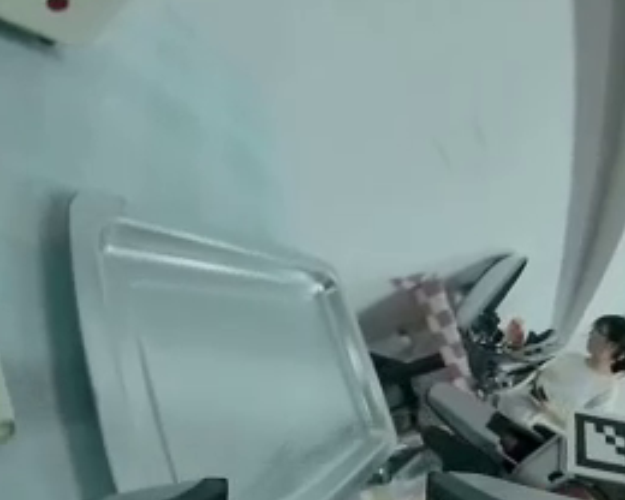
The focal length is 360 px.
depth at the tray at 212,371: 223 millimetres.
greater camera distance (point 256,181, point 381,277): Point 381,277.
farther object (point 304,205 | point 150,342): Point 304,205.
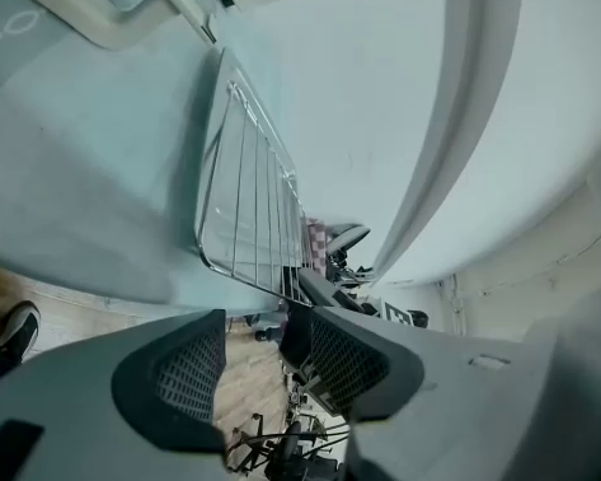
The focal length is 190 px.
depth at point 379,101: 590 millimetres.
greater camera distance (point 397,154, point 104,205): Point 397,154.
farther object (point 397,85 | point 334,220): Point 334,220.
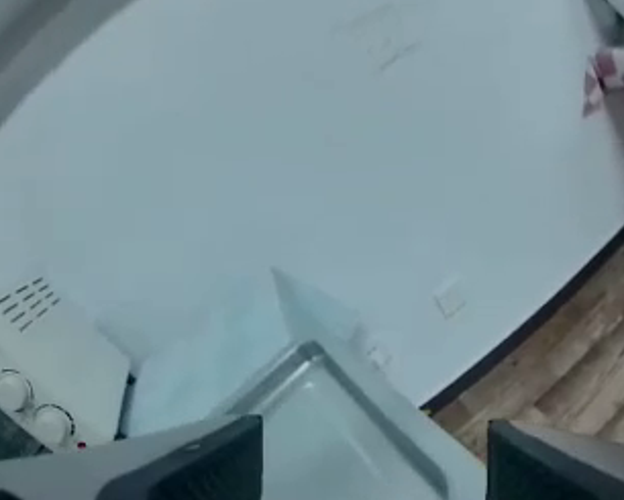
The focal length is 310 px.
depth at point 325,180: 607 millimetres.
